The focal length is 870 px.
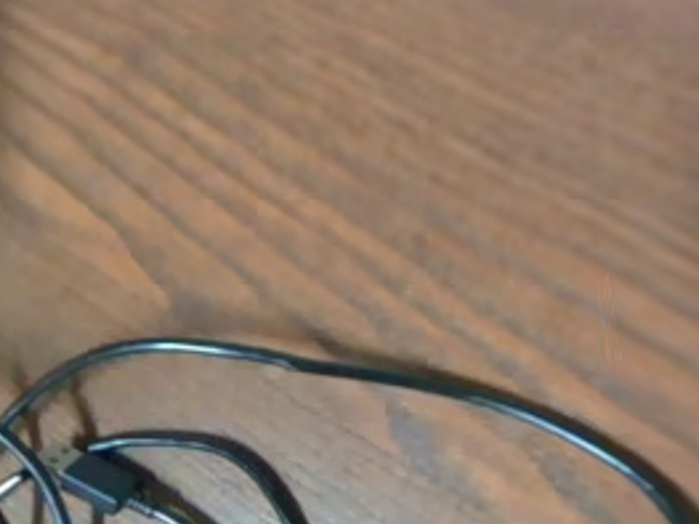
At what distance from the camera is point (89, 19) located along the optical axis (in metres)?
0.32

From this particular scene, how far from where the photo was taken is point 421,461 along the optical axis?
24.2 cm

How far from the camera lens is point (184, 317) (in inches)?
10.76

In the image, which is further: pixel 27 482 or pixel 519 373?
pixel 27 482

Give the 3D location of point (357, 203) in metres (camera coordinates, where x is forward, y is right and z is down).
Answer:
(0.269, 0.002, -0.017)

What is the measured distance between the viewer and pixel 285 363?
0.849 feet

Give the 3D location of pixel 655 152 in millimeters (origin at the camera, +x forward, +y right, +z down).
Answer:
(250, 83, -29)

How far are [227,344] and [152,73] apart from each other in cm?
10.3

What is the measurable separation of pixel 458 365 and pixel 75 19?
7.53 inches

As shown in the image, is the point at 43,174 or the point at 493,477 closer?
the point at 493,477

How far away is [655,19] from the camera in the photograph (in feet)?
0.85

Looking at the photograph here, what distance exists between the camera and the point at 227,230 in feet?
0.91

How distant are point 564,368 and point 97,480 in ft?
0.46

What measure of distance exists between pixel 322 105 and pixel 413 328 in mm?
79

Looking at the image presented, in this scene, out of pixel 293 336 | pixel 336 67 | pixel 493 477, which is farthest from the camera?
pixel 336 67

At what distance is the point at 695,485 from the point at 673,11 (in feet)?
0.43

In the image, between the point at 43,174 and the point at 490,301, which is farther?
the point at 43,174

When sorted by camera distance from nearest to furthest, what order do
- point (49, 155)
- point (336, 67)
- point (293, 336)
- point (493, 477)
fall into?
point (493, 477)
point (293, 336)
point (336, 67)
point (49, 155)

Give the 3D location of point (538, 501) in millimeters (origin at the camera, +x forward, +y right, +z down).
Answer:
(232, 50, 64)

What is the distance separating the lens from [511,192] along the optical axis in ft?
0.84

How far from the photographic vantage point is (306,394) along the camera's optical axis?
25.6 centimetres

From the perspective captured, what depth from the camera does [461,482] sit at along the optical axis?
23.8 cm

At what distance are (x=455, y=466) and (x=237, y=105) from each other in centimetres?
13.7
